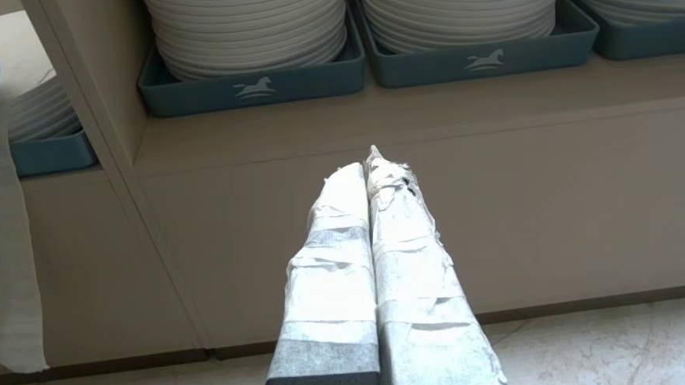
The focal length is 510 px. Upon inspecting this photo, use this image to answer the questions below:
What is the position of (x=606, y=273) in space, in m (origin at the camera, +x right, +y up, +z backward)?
(0.378, -0.117, -0.730)

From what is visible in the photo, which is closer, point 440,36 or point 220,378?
point 440,36

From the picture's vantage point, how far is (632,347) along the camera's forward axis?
748 mm

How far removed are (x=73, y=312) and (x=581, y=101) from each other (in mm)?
676

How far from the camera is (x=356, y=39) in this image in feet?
1.944

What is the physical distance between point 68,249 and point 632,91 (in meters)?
0.656

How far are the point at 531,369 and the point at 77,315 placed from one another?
0.644 m

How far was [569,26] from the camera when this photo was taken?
599 millimetres

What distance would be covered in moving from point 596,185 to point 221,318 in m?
0.515

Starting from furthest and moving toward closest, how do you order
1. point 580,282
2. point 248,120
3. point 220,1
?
point 580,282 → point 248,120 → point 220,1

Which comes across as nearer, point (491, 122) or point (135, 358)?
point (491, 122)

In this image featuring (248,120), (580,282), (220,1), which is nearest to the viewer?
(220,1)

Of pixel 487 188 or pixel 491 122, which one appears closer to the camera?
pixel 491 122

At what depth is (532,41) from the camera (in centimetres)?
56.3

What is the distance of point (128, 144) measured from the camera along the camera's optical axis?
507 mm

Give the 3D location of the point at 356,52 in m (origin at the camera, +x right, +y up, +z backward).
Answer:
(0.016, 0.163, -0.588)

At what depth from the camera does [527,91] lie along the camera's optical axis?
56.3 cm

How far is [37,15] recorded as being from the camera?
40.5 cm

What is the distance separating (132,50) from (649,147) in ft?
1.931

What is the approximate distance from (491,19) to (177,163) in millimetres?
370

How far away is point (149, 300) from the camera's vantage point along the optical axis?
2.140 feet

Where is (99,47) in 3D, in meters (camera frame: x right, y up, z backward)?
(-0.229, 0.137, -0.465)

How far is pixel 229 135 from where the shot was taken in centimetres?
54.3
